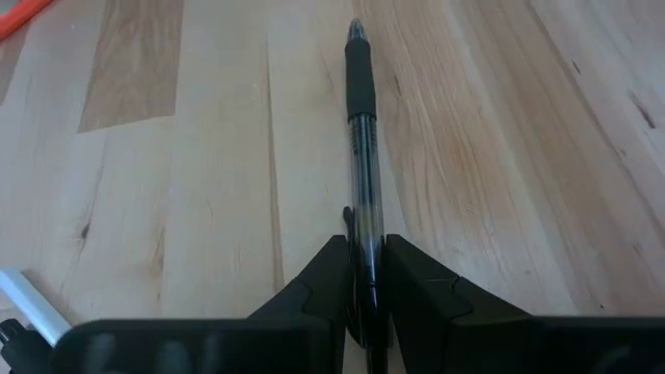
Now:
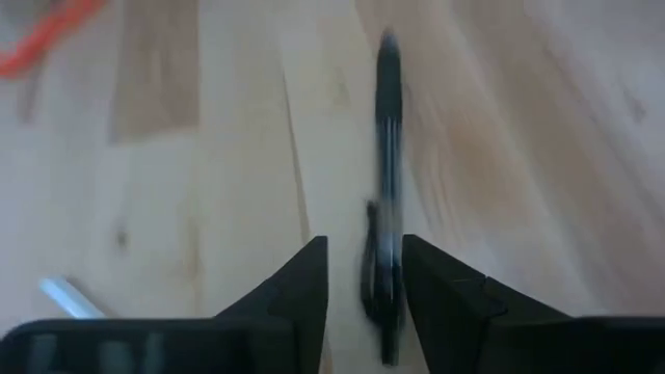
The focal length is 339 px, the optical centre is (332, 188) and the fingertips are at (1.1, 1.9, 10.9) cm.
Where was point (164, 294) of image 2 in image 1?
[123, 294]
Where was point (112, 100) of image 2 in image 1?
[87, 86]
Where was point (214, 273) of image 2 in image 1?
[177, 274]
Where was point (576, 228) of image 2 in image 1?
[568, 237]
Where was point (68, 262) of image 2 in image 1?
[26, 255]
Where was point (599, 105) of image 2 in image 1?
[601, 108]
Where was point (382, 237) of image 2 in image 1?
[361, 240]
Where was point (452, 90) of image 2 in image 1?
[445, 88]
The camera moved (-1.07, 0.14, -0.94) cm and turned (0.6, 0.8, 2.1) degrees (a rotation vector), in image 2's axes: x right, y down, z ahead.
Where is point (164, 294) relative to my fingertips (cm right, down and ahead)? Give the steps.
In image 1: (123, 294)
Lens distortion: small
Corrected for the turn = (123, 294) rotated by (-0.6, -0.8, -2.1) degrees = (120, 307)
Shift in x = 120 − 164 = -44 px
Pixels from centre = 120 − 332 = -212 px
Depth = (focal length × move right − pixels from centre × move ahead) / shift = (339 × (-1.07) − (-212) × (-0.94)) / (-44) = (-362.73 − 199.28) / (-44) = -562.01 / (-44) = 12.8 cm
Right of the camera = (x − centre x) × depth / focal length = (164 − 332) × 12.8 / 339 = -6.3 cm
Down from the camera = (y − centre y) × depth / focal length = (294 − 188) × 12.8 / 339 = 4.0 cm
From the fingertips = (right, down, depth) − fingertips = (-6.3, 4.0, 12.8) − (1.1, 1.9, 10.9) = (-7.4, 2.1, 1.9) cm
Would the fingertips close on that exact spot? no
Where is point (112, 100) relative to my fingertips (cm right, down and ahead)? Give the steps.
In image 1: (87, 86)
Lens distortion: small
Corrected for the turn = (87, 86) rotated by (-0.6, -0.8, -2.1) degrees = (77, 98)
Shift in x = 77 − 112 = -35 px
Pixels from centre = 77 − 332 = -255 px
Depth = (focal length × move right − pixels from centre × move ahead) / shift = (339 × (-1.07) − (-255) × (-0.94)) / (-35) = (-362.73 − 239.7) / (-35) = -602.43 / (-35) = 17.2 cm
Right of the camera = (x − centre x) × depth / focal length = (112 − 332) × 17.2 / 339 = -11.2 cm
Down from the camera = (y − centre y) × depth / focal length = (100 − 188) × 17.2 / 339 = -4.5 cm
From the fingertips = (right, down, depth) − fingertips = (-11.2, -4.5, 17.2) − (1.1, 1.9, 10.9) = (-12.3, -6.4, 6.3) cm
Would the fingertips close on that exact spot? no
